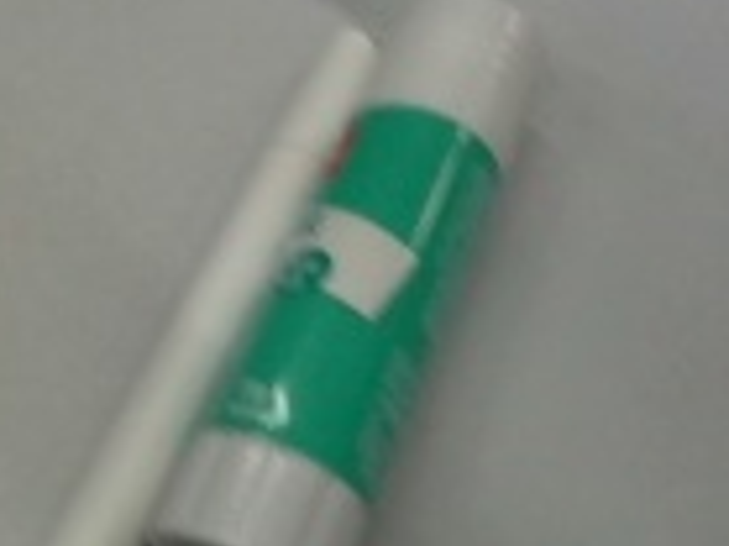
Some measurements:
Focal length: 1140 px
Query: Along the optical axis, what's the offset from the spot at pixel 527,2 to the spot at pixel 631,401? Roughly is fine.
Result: -4 cm
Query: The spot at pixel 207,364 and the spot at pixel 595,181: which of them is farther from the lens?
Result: the spot at pixel 595,181
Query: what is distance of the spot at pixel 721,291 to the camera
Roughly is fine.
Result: 19 cm
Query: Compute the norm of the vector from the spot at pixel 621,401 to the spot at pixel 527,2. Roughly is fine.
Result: 8 cm
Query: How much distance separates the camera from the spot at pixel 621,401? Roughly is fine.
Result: 18 cm
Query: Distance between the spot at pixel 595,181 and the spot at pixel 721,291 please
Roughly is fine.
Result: 3 cm
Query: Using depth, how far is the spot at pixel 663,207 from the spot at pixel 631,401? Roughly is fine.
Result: 4 cm
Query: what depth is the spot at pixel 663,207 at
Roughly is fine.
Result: 20 cm
